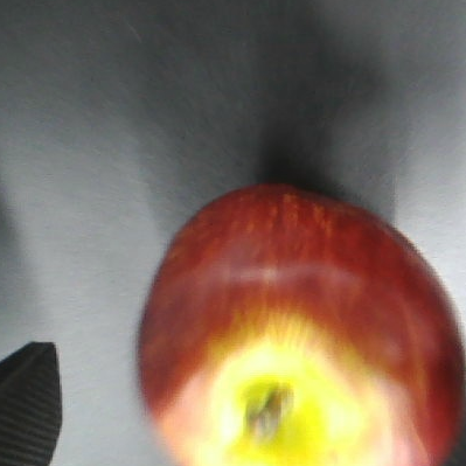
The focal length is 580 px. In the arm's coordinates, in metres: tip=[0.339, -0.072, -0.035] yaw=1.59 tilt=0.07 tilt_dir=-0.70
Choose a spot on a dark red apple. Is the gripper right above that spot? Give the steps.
Dark red apple: pixel (298, 327)
Where the gripper would land: (268, 389)
Error right in the picture ≈ 0.004 m
Error up in the picture ≈ 0.022 m
Picture right, in the arm's axes = (cos(yaw), sin(yaw)) = (cos(1.59), sin(1.59)) = (-0.019, 1.000)
Picture up, in the arm's axes = (-sin(yaw), cos(yaw)) = (-1.000, -0.019)
Move = error right × picture right + error up × picture up = 0.004 × (-0.019, 1.000) + 0.022 × (-1.000, -0.019) = (-0.022, 0.004) m
Target = tip + move = (0.339, -0.072) + (-0.022, 0.004) = (0.317, -0.068) m
Distance to move = √((-0.022)² + 0.004²) = 0.022 m
Lined up (within 0.02 m)? 0.022 ≥ 0.02, so no
